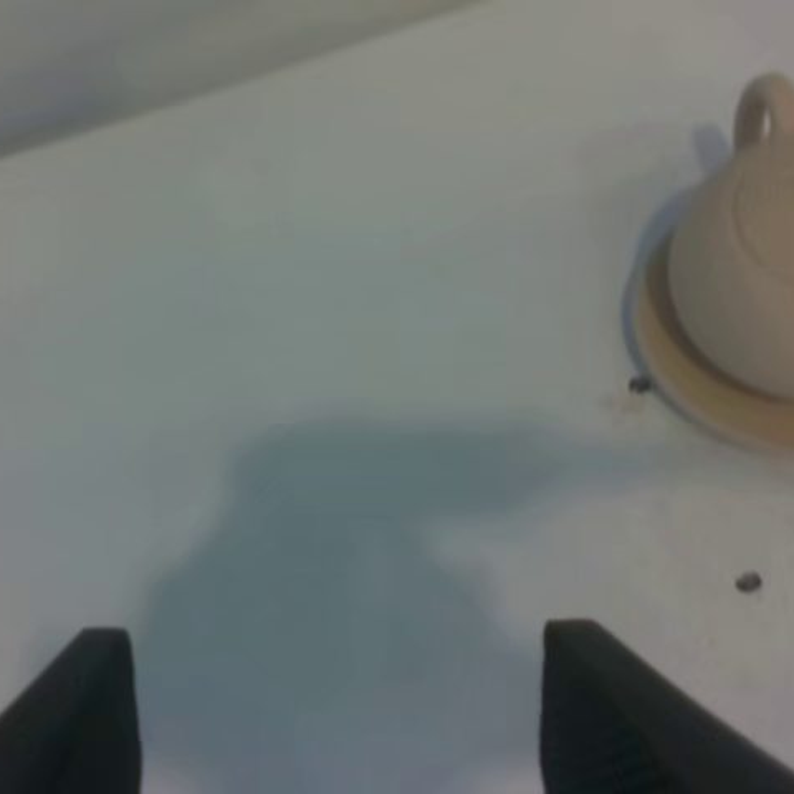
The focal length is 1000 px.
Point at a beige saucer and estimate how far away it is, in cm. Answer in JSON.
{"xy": [755, 420], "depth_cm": 33.8}
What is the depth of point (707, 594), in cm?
32.1
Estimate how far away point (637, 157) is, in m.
0.419
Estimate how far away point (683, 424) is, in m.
0.349
